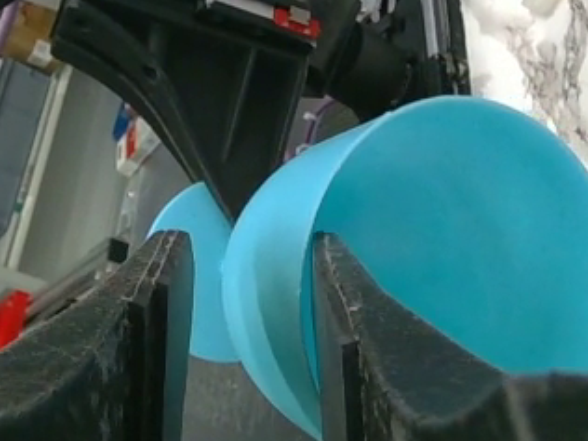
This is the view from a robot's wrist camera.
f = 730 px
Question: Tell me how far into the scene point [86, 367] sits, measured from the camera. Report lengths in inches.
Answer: 3.1

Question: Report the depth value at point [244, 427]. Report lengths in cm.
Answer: 60.7

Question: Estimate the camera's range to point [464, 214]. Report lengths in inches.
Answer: 7.8

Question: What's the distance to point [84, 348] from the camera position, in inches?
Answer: 3.3

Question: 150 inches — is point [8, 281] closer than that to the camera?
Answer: yes

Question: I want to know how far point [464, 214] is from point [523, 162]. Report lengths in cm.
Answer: 2.1

